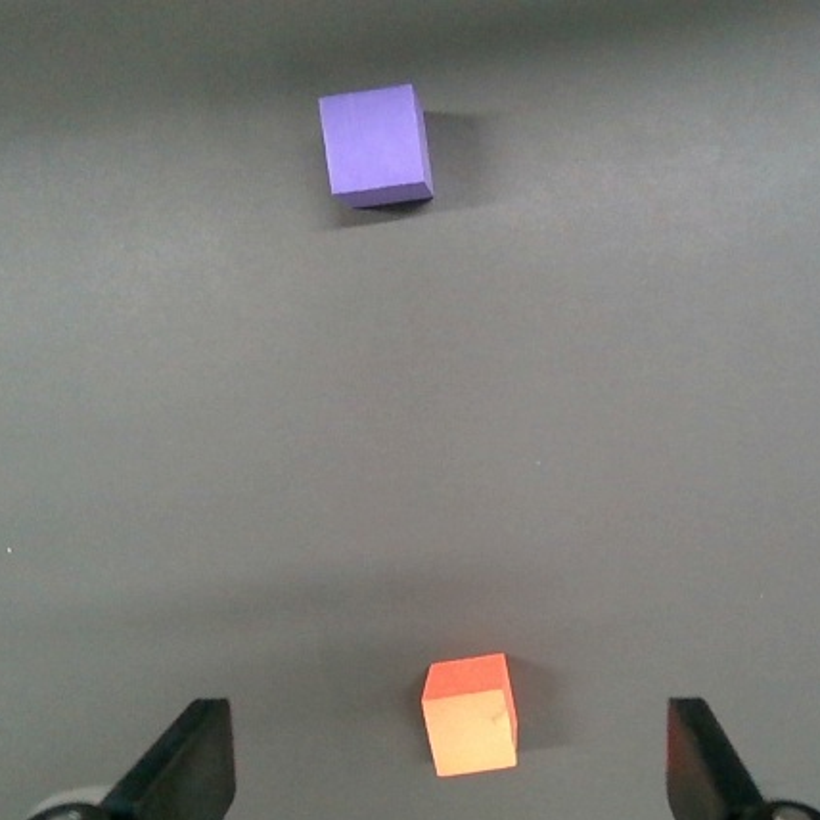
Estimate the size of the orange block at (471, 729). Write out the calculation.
Actual size: about 8.1 cm
Edge pixels: (461, 660), (478, 770)
Size in the image = sqrt((478 - 461)^2 + (770 - 660)^2) = 111 px
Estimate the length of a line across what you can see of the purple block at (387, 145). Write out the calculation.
Actual size: about 6.5 cm
Edge pixels: (325, 155), (426, 140)
Size in the image = sqrt((426 - 325)^2 + (155 - 140)^2) = 102 px
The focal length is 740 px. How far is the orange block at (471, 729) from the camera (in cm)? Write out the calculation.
Depth = focal length * actual size / size in the image = 740 * 8.1 / 111 = 54.0 cm
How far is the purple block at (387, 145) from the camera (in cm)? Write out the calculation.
Depth = focal length * actual size / size in the image = 740 * 6.5 / 102 = 47.2 cm
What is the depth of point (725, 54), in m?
0.51
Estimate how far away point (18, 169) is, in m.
0.54
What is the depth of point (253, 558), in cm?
58.8
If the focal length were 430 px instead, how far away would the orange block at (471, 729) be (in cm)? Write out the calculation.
Depth = focal length * actual size / size in the image = 430 * 8.1 / 111 = 31.4 cm
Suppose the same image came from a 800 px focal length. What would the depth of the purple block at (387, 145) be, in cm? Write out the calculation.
Depth = focal length * actual size / size in the image = 800 * 6.5 / 102 = 51.0 cm
